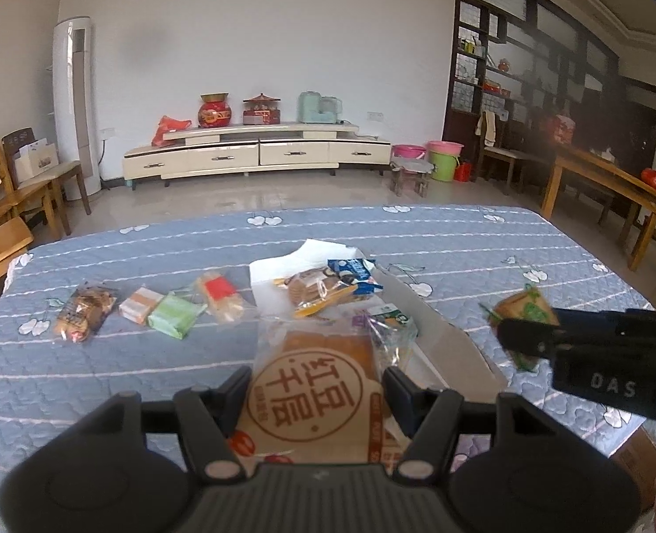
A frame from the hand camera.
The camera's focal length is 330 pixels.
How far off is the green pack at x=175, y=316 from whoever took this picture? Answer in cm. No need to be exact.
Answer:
Approximately 34cm.
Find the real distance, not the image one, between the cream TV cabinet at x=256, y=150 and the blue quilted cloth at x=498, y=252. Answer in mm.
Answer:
Approximately 2268mm.
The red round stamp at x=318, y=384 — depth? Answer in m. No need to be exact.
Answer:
Approximately 0.12m.
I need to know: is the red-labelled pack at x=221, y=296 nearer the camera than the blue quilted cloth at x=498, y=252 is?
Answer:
Yep.
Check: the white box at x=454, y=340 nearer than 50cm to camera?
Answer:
Yep.
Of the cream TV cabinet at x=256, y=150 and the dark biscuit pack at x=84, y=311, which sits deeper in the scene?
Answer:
The cream TV cabinet.
